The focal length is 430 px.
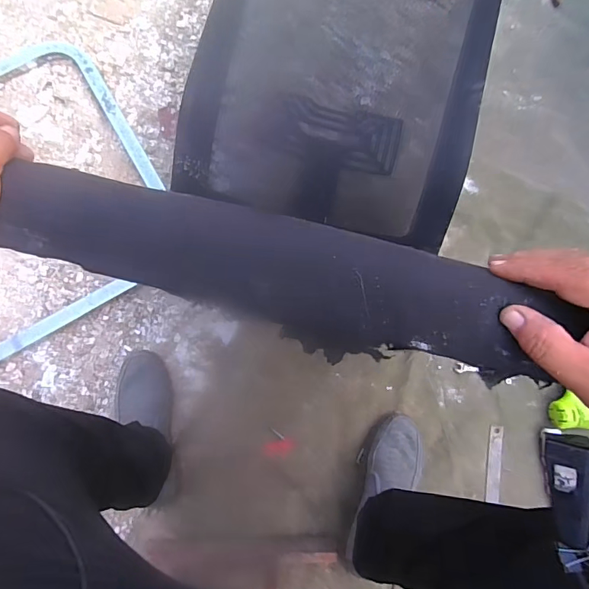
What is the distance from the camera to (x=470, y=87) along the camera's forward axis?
67.2 centimetres

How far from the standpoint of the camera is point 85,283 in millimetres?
807

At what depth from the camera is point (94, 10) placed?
2.979ft

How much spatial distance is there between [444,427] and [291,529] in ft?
1.034

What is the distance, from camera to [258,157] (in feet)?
2.608

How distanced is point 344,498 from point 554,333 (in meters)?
0.569

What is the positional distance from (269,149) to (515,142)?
1.599 feet

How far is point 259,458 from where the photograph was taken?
735mm

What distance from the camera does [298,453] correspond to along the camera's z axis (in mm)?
748

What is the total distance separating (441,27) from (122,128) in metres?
0.693

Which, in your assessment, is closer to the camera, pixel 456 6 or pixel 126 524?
pixel 126 524

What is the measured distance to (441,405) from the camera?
767 millimetres

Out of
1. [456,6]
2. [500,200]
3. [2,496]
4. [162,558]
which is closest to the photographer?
[2,496]

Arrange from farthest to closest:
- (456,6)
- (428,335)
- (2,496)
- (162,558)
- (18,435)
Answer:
(456,6) → (162,558) → (18,435) → (2,496) → (428,335)

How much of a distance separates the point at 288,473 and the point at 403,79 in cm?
79.4

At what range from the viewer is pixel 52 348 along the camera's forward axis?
78.9 centimetres

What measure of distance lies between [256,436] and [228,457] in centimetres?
6.0

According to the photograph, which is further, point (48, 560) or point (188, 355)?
point (188, 355)

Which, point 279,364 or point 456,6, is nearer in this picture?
point 279,364

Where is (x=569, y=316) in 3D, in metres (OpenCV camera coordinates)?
(0.177, 0.014, 0.279)

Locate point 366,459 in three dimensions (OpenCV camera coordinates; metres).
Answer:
(0.120, 0.277, 0.717)

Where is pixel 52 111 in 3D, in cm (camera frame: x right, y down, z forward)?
(-48.6, -36.5, 86.7)

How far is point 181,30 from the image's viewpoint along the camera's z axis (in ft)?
2.987
